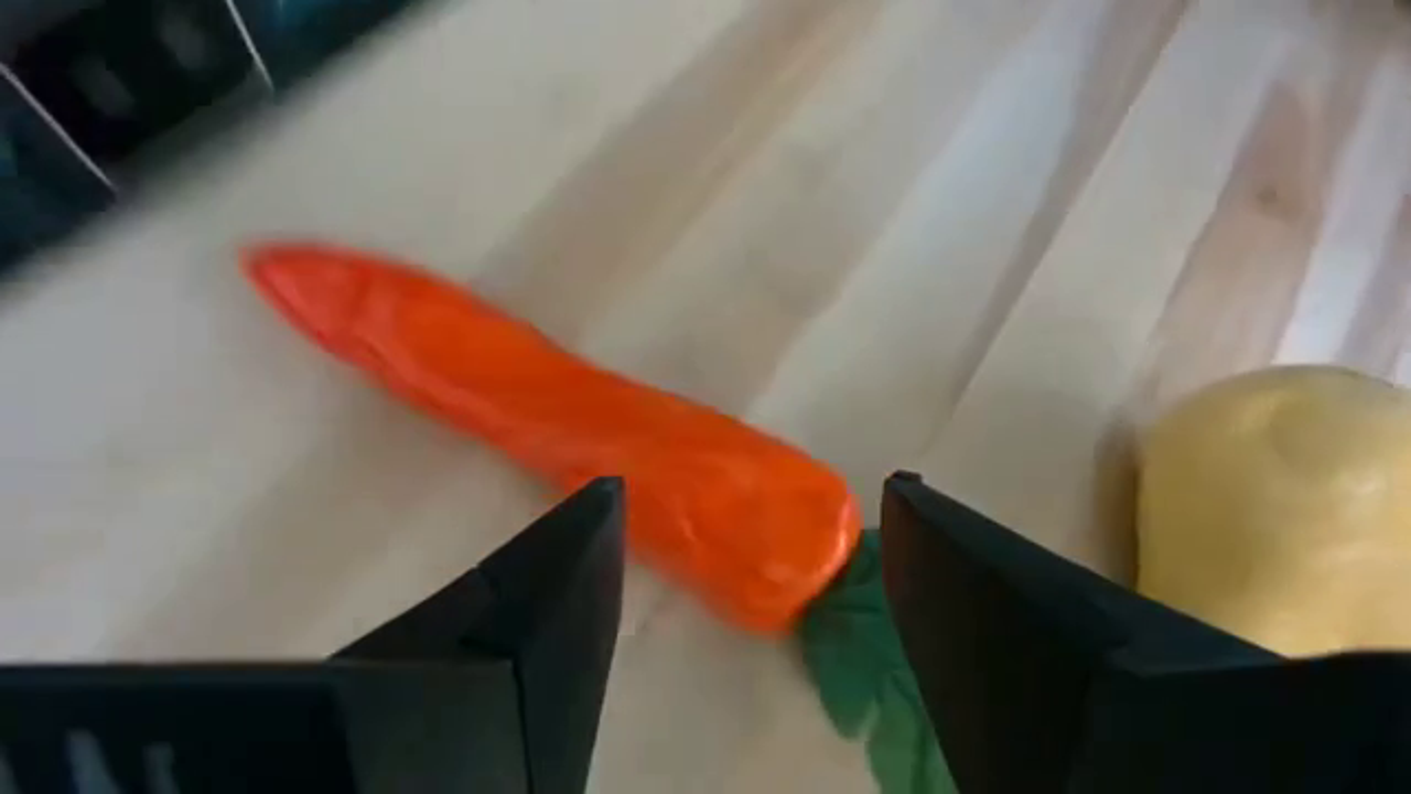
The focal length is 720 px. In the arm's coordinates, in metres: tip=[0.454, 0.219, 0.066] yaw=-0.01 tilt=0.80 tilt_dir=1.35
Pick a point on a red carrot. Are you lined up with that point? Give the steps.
Red carrot: pixel (741, 510)
Going straight down, the gripper lands at: (707, 574)
Offset right in the picture ≈ 0.005 m
Offset up in the picture ≈ 0.012 m
Picture right, in the arm's axes = (cos(yaw), sin(yaw)) = (cos(-0.01), sin(-0.01)) = (1.000, -0.010)
Picture up, in the arm's axes = (-sin(yaw), cos(yaw)) = (0.010, 1.000)
Move = offset right × picture right + offset up × picture up = 0.005 × (1.000, -0.010) + 0.012 × (0.010, 1.000) = (0.005, 0.012) m
New position = tip + move = (0.454, 0.219) + (0.005, 0.012) = (0.459, 0.231) m
Length of the move = √(0.005² + 0.012²) = 0.013 m
Lined up (within 0.02 m)? 0.013 < 0.02, so yes
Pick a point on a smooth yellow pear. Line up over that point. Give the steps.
Smooth yellow pear: pixel (1275, 455)
Going straight down, the gripper lands at: (707, 574)
Offset right in the picture ≈ 0.128 m
Offset up in the picture ≈ 0.028 m
Picture right, in the arm's axes = (cos(yaw), sin(yaw)) = (cos(-0.01), sin(-0.01)) = (1.000, -0.010)
Picture up, in the arm's axes = (-sin(yaw), cos(yaw)) = (0.010, 1.000)
Move = offset right × picture right + offset up × picture up = 0.128 × (1.000, -0.010) + 0.028 × (0.010, 1.000) = (0.128, 0.027) m
New position = tip + move = (0.454, 0.219) + (0.128, 0.027) = (0.582, 0.246) m
Length of the move = √(0.128² + 0.027²) = 0.131 m
Lined up before the move (within 0.02 m)? 0.131 ≥ 0.02, so no
